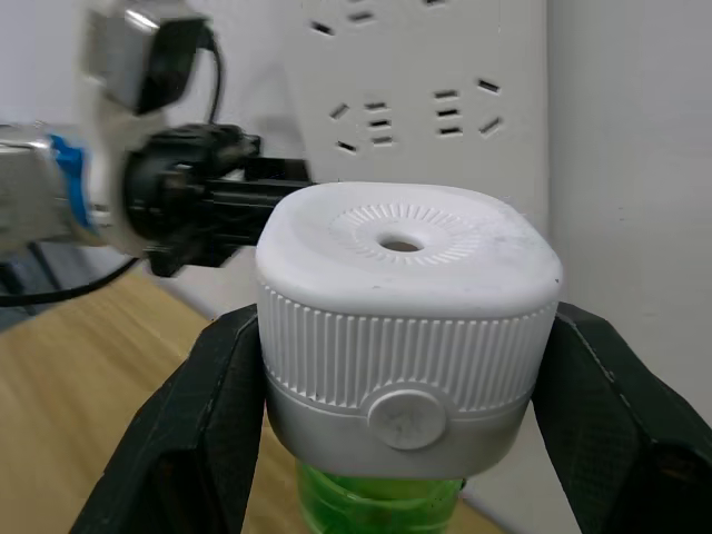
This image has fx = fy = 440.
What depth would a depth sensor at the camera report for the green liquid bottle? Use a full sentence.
The green liquid bottle lies at roughly 3.5 inches from the camera.

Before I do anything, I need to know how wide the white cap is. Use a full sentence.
Edge to edge, the white cap spans 2.0 inches.

